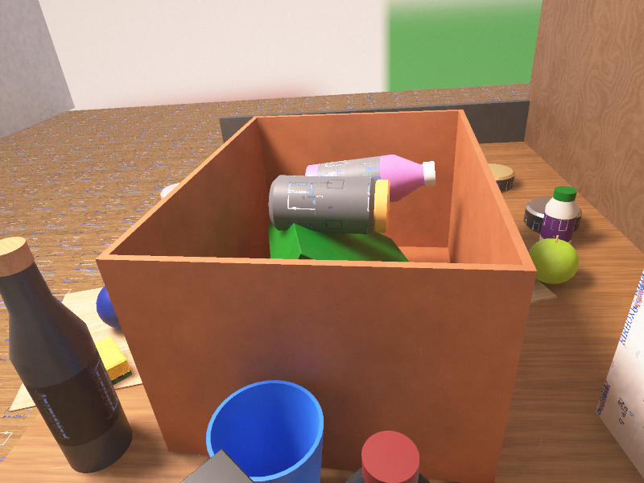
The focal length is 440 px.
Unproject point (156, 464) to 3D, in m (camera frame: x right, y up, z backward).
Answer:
(-0.157, -0.212, -0.423)

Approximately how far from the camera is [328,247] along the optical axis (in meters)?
0.461

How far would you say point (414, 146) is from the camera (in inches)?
25.23

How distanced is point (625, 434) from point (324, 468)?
0.889 ft

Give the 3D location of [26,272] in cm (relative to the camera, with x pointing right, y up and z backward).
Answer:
(-22.4, -2.3, -33.6)

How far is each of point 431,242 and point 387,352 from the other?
419 millimetres

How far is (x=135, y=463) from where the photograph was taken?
425 mm

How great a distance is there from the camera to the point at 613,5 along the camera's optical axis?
2.395 ft

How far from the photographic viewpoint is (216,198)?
51.8 centimetres

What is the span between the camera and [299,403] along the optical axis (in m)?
0.352

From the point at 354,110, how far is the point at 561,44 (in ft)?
1.553

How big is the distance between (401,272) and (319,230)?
0.691ft

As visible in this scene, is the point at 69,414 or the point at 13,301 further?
the point at 69,414

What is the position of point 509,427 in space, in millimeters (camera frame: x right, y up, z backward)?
(181, -180, -430)

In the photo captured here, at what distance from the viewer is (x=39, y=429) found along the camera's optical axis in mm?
467

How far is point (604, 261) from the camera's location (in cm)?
65.9

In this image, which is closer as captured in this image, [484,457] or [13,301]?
[13,301]

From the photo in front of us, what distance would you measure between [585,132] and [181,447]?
84.9cm

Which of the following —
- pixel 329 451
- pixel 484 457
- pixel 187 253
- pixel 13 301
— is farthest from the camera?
pixel 187 253

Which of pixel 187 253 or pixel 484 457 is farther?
pixel 187 253

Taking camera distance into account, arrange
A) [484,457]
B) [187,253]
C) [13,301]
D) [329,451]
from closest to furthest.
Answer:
1. [13,301]
2. [484,457]
3. [329,451]
4. [187,253]

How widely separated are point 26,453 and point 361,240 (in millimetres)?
420

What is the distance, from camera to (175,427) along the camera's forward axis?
0.409 metres
